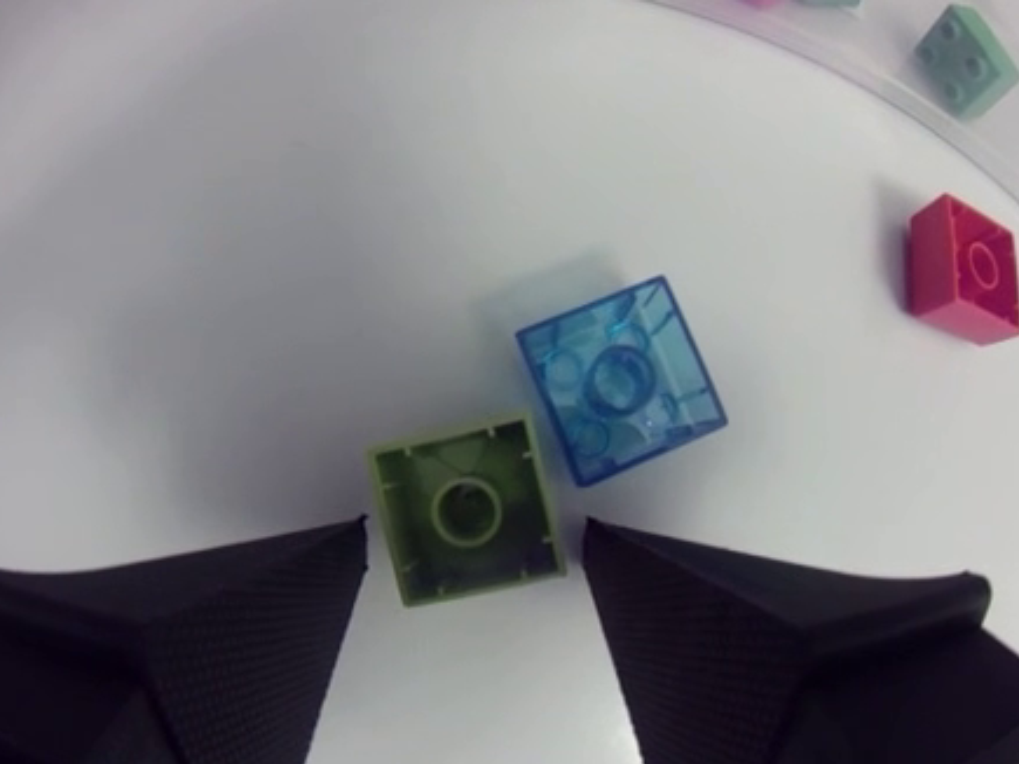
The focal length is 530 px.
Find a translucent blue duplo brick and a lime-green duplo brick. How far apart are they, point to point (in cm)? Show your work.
Translucent blue duplo brick: pixel (619, 383), depth ≈ 9.8 cm
Lime-green duplo brick: pixel (464, 509), depth ≈ 10.1 cm
Difference across the image ≈ 3.8 cm
Depth difference = 10.1 - 9.8 = 0.3 cm
Distance = sqrt(difference across the image^2 + depth difference^2) = sqrt(3.8^2 + 0.3^2) = 3.8 cm
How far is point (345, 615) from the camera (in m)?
0.103
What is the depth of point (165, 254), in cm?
13.4
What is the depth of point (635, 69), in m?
0.127
